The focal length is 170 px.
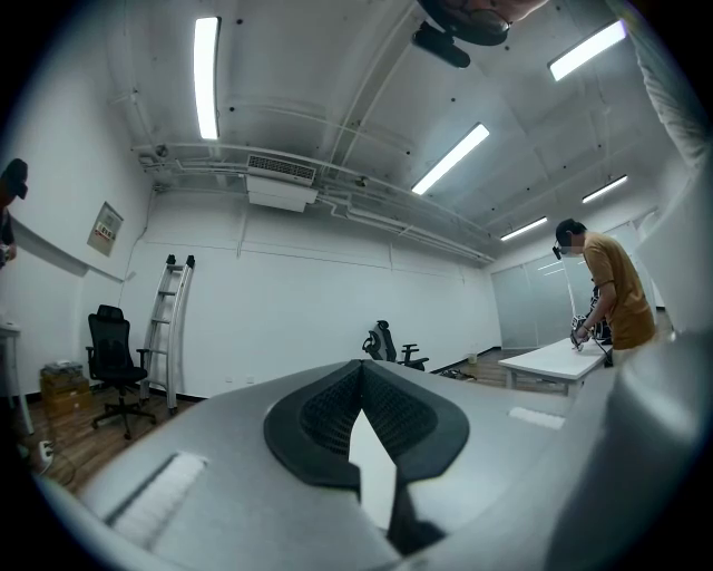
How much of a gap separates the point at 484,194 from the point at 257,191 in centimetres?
998.0

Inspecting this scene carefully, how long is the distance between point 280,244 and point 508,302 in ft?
43.915

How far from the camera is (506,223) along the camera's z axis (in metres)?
8.840

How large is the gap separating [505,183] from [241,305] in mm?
12128

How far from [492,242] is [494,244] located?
0.221 m

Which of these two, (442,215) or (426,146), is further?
(442,215)

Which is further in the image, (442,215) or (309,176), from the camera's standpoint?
(442,215)

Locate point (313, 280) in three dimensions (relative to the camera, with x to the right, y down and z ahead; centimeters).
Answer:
(-178.8, -13.2, 592.1)

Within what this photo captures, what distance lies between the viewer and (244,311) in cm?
470.2

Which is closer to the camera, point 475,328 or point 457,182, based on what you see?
point 457,182

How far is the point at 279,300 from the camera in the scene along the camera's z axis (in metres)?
5.249

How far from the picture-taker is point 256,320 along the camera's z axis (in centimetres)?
480.4

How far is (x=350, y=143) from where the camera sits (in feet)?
15.540

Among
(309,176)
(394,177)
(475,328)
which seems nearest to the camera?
(309,176)

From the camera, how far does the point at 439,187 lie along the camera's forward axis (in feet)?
22.636

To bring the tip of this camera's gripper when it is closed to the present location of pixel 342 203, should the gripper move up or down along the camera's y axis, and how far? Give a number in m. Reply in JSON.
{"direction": "up", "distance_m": 2.877}

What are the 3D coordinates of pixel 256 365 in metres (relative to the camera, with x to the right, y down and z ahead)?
(-3.314, 2.521, 4.464)

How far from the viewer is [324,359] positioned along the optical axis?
212.20 inches

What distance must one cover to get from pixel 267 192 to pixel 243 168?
139.1 centimetres

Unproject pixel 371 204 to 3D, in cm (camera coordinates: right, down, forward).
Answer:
(35.6, -356.6, 717.2)

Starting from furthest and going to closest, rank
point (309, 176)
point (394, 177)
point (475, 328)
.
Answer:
point (475, 328) → point (394, 177) → point (309, 176)

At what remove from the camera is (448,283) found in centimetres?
886.7

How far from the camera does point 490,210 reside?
7.997m

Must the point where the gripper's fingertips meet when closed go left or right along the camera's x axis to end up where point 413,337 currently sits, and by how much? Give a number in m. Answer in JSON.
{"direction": "right", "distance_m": 2.188}

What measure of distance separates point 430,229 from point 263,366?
9525 mm

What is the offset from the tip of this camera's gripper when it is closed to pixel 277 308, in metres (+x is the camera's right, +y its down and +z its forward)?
(-2.811, 0.741, 5.065)

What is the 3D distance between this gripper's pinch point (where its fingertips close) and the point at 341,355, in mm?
6109
